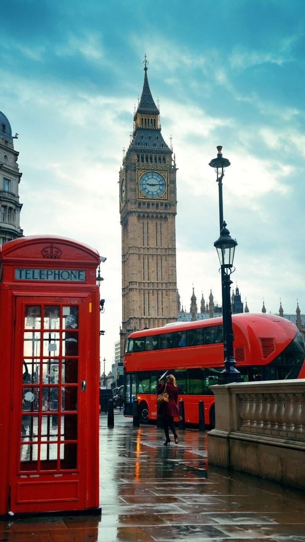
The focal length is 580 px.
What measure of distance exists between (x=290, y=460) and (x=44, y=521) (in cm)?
352

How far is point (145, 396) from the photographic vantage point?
77.7 feet

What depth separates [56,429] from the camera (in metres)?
5.61

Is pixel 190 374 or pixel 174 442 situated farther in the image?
pixel 190 374

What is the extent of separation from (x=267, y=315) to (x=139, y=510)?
43.0ft

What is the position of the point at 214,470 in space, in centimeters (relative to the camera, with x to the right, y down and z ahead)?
(97, 314, 909)

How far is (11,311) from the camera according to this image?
570 centimetres

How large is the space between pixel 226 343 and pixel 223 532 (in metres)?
6.87

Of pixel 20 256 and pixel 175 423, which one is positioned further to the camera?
pixel 175 423

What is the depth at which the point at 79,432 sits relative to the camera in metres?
5.66

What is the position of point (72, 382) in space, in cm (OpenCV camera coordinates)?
(-79, 111, 575)

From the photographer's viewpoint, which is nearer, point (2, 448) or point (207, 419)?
point (2, 448)

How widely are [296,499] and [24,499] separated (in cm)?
311

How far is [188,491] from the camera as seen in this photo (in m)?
7.03

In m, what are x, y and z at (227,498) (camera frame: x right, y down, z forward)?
(0.86, 2.63, 6.68)

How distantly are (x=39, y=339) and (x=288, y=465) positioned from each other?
152 inches

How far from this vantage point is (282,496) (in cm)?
684

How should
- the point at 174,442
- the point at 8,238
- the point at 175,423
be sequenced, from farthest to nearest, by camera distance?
the point at 8,238 > the point at 175,423 > the point at 174,442

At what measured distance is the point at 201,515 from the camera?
5672 mm

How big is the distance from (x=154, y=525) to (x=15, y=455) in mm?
1450

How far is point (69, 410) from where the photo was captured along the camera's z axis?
569 centimetres

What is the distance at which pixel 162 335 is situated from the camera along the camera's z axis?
72.9ft

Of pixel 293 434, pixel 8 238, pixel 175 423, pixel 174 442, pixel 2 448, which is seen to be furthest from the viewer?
pixel 8 238
